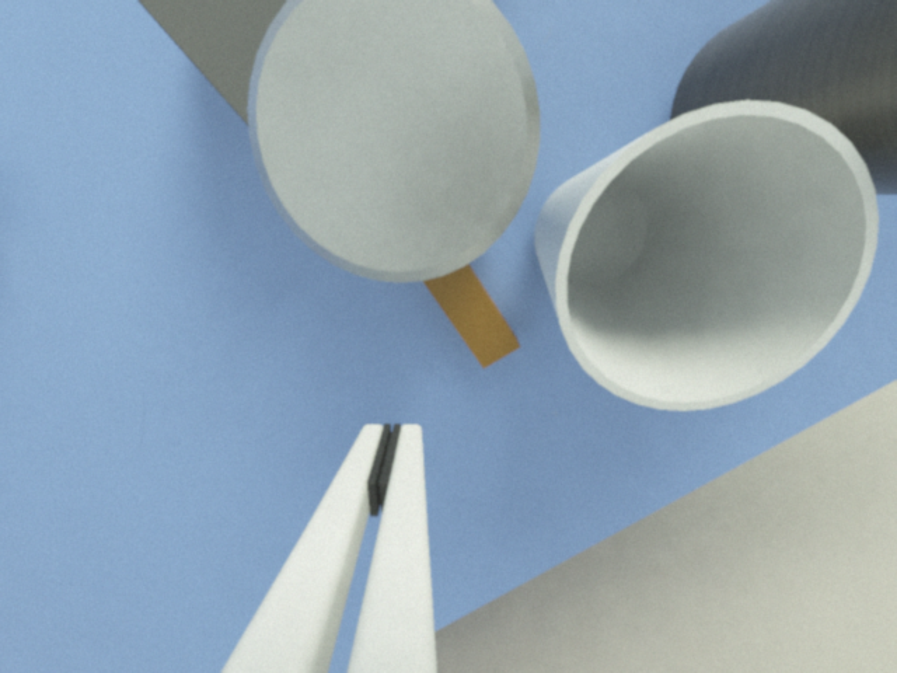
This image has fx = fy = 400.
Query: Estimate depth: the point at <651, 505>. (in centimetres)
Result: 27.3
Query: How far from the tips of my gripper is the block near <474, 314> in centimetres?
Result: 10.1
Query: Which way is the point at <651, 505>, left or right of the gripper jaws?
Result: right
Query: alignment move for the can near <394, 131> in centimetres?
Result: right 0.4 and up 8.7
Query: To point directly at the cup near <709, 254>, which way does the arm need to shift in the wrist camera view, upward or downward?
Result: up
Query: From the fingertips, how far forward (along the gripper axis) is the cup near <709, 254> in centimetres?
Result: 5.9
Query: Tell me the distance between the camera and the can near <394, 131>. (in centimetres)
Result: 9.8
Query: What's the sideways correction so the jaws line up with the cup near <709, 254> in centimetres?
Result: right 12.3
